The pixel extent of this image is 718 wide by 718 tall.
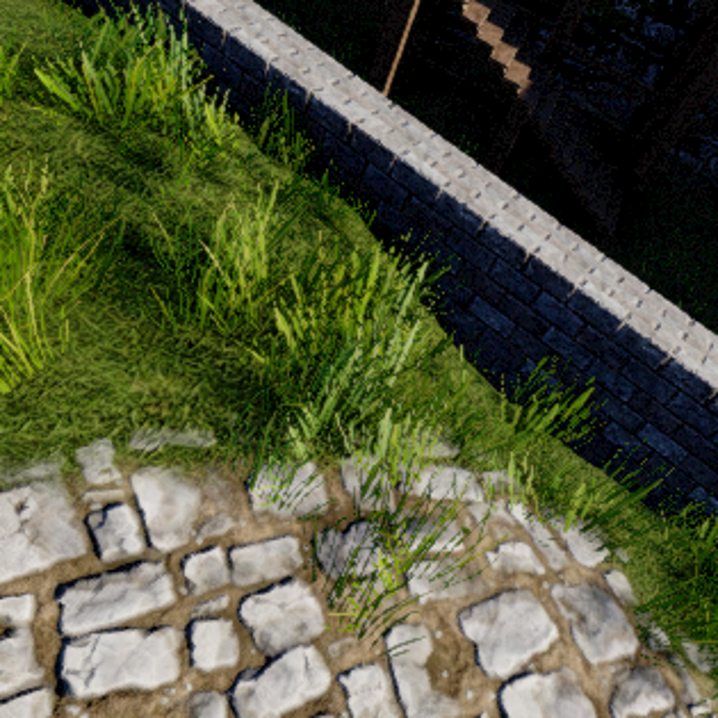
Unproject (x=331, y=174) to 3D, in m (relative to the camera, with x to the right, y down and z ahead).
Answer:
(-0.16, -1.33, 5.37)

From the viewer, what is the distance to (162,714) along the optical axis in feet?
8.10

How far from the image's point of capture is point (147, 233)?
3846mm

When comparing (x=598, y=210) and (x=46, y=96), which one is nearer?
(x=46, y=96)

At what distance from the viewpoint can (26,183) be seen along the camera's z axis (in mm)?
3636

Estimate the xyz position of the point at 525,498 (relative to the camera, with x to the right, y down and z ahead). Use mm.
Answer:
(875, 718, 3665)

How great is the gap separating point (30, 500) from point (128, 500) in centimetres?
32

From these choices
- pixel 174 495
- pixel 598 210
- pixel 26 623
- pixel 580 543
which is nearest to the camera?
pixel 26 623

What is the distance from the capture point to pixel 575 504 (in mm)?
3545

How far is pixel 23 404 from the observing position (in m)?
3.04

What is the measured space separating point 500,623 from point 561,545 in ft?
2.18

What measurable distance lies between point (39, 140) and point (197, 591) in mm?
2602

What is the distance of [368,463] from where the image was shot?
3.15 metres

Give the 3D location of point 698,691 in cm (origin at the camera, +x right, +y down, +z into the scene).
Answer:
(153, 149, 308)

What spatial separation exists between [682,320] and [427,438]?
2288mm

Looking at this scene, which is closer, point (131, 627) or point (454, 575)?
point (131, 627)

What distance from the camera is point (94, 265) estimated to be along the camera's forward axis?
3562 millimetres

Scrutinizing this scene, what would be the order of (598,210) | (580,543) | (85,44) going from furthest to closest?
(598,210), (85,44), (580,543)

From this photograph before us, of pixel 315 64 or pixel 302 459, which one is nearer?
pixel 302 459

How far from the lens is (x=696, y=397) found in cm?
452

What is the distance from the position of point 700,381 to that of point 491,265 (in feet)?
5.20

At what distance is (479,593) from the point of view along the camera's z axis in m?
3.07

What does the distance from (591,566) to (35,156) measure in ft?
11.5
